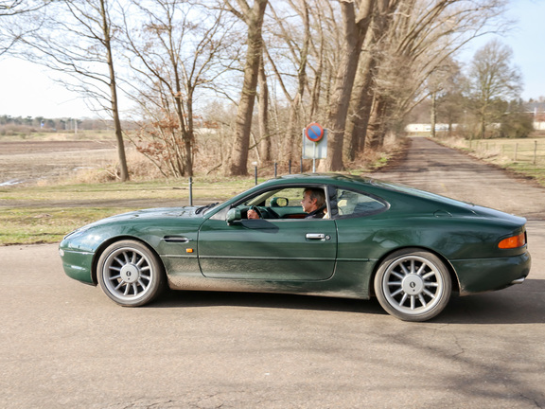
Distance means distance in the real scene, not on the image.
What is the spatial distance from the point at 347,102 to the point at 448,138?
5756 cm

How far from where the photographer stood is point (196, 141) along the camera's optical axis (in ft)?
92.7

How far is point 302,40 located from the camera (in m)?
27.5

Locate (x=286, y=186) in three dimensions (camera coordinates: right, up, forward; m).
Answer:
(0.13, 0.17, 5.41)

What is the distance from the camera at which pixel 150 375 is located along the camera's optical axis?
383 centimetres

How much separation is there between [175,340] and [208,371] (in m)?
0.74

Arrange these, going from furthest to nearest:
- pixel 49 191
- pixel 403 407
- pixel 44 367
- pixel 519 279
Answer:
1. pixel 49 191
2. pixel 519 279
3. pixel 44 367
4. pixel 403 407

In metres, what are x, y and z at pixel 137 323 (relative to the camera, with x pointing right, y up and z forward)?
(-1.22, -1.07, 5.00)

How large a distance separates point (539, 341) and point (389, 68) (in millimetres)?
26119

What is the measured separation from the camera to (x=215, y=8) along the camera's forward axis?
23004mm

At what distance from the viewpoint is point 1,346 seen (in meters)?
4.38

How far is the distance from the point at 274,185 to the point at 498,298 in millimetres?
2653

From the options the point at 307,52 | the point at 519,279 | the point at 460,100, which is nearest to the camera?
the point at 519,279

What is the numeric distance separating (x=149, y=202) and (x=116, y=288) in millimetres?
10951

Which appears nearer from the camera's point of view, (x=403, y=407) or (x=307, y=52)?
(x=403, y=407)

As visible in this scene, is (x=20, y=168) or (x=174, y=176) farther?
(x=20, y=168)

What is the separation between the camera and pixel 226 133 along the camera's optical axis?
1254 inches

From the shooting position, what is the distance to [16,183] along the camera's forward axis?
91.5ft

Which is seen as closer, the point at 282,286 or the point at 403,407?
the point at 403,407

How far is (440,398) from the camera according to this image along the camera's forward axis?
3.48m

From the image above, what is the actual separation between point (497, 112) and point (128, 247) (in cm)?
7480

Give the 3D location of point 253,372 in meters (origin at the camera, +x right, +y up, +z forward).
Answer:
(-0.14, -1.18, 3.88)

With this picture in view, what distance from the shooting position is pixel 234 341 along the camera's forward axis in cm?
452
